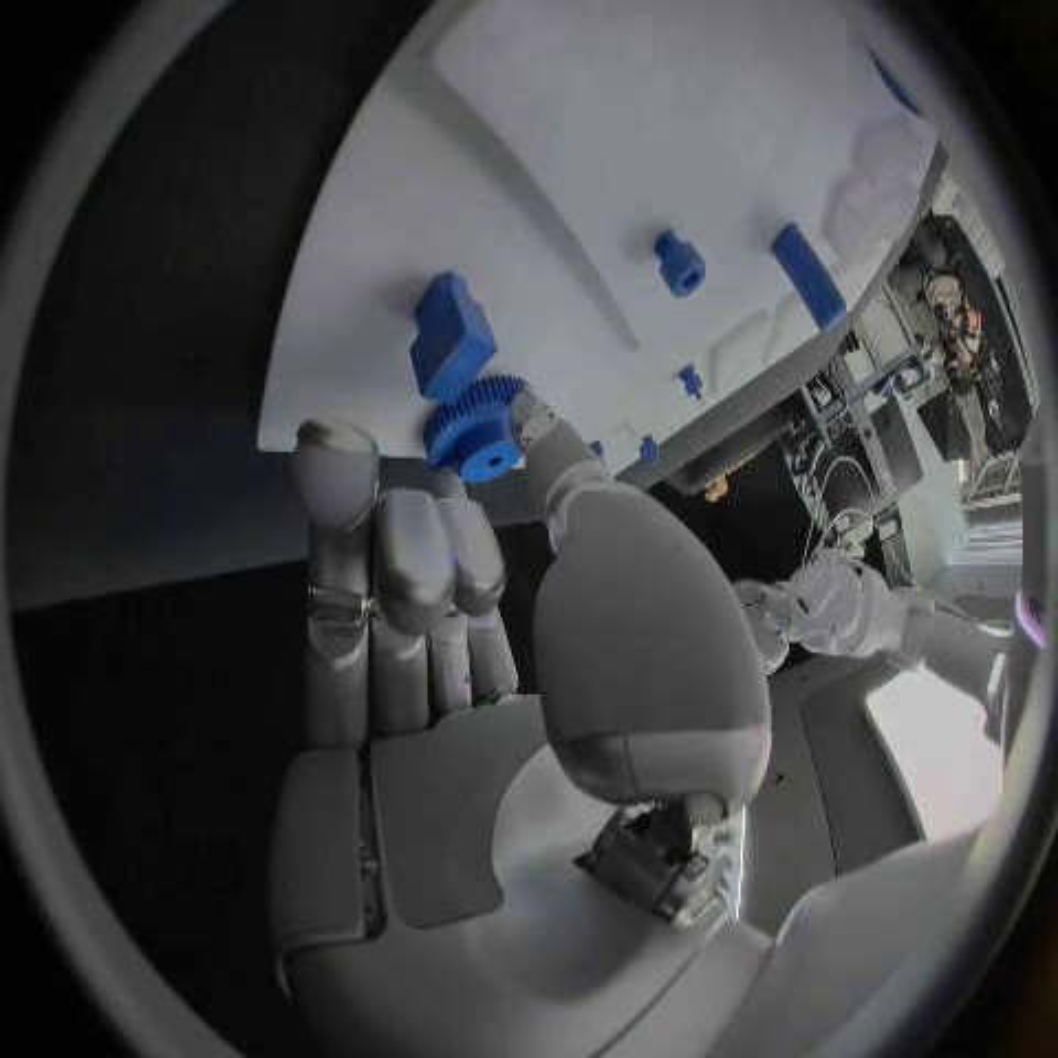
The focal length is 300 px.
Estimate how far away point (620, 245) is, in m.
0.072
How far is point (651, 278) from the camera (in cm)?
8.9
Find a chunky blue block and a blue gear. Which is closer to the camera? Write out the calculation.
Chunky blue block: pixel (452, 342), depth ~ 6.7 cm
Blue gear: pixel (472, 435), depth ~ 13.1 cm
Comparison: 6.7 < 13.1
Closer to the camera: chunky blue block
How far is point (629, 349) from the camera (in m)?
0.144
